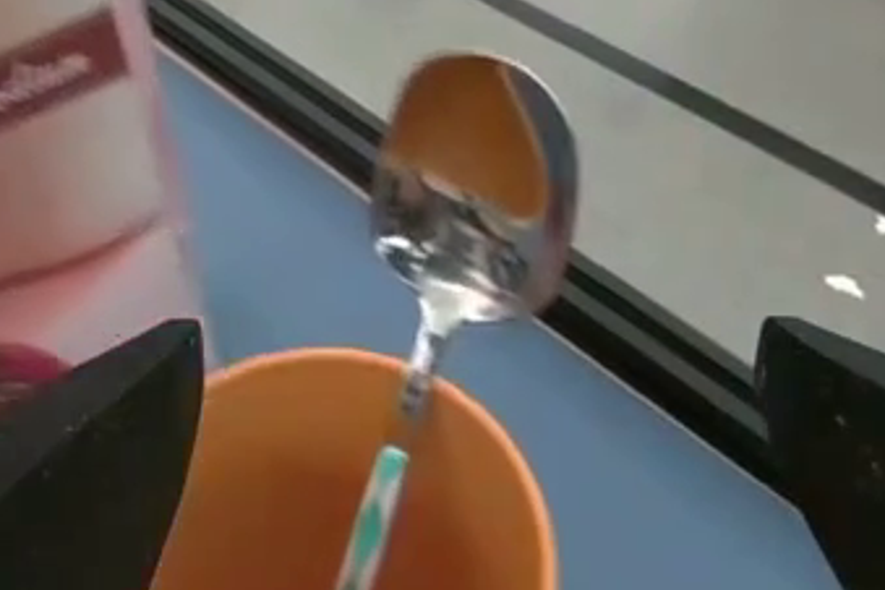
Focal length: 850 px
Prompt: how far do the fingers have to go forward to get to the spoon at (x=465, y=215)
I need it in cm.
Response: Close to 3.4 cm.

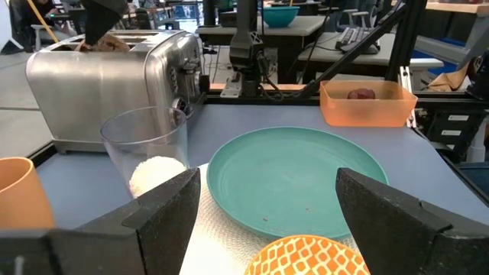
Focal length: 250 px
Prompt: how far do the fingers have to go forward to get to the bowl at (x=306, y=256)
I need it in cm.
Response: Close to 8.1 cm.

